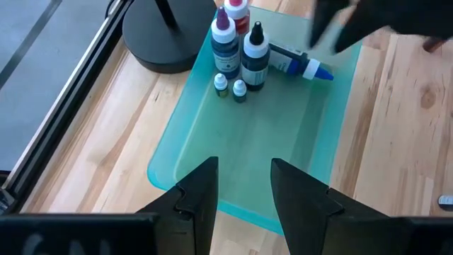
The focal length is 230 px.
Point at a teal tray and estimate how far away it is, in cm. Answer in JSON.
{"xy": [284, 126], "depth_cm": 32.0}
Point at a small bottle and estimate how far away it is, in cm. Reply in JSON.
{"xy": [255, 52], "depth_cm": 26.3}
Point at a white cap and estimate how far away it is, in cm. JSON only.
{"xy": [221, 82], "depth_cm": 30.2}
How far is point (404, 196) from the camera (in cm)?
28.2
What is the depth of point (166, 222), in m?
0.037
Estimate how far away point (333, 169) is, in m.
0.298
